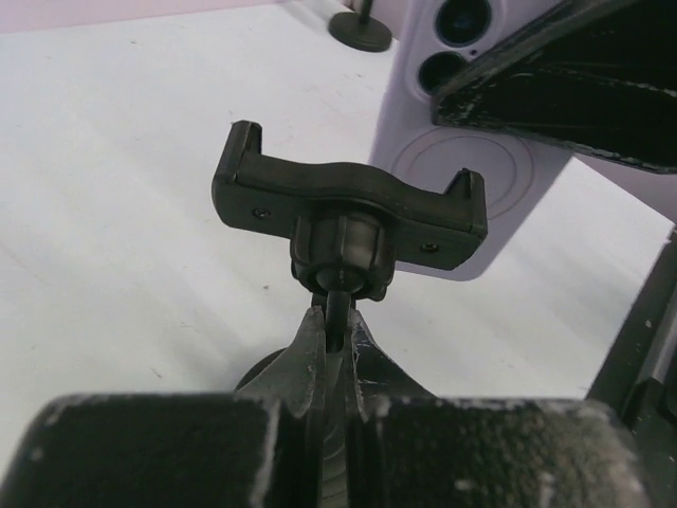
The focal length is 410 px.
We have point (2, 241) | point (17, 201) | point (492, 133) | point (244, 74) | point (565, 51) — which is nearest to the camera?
point (565, 51)

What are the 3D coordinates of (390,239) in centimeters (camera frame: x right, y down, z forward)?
(1.4, -0.5, 12.0)

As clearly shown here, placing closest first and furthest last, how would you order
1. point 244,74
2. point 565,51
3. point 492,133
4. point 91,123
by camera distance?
point 565,51 < point 492,133 < point 91,123 < point 244,74

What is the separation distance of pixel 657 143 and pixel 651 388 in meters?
0.337

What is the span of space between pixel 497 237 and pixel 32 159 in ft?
1.299

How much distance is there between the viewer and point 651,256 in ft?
1.669

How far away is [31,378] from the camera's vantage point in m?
0.257

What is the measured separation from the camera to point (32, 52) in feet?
1.498

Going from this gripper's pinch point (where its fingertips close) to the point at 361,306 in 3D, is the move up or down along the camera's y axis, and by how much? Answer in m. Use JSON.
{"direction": "down", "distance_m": 0.024}

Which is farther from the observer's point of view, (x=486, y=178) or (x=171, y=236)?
(x=171, y=236)

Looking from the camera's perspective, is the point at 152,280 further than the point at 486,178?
Yes

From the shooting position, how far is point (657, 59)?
11.5 centimetres

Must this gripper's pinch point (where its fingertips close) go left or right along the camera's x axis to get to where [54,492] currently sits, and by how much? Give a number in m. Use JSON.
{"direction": "left", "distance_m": 0.019}

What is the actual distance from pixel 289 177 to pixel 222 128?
0.384 meters

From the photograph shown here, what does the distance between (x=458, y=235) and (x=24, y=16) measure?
0.599m

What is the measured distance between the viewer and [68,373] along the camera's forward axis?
26.4cm

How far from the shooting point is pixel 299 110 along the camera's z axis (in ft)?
1.697

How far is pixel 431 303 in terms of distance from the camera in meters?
0.375

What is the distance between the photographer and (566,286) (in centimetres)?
43.6

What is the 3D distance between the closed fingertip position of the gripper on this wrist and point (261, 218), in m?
0.047

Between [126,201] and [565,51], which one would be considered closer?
[565,51]

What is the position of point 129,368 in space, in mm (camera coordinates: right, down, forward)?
(-143, 75, 275)

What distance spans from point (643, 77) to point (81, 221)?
1.225 feet

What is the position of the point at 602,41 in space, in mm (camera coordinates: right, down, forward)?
(73, -60, 114)

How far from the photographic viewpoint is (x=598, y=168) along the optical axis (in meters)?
0.643

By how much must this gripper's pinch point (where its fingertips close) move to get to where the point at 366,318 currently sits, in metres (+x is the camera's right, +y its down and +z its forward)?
(0.022, 0.033, 0.199)

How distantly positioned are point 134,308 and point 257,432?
303mm
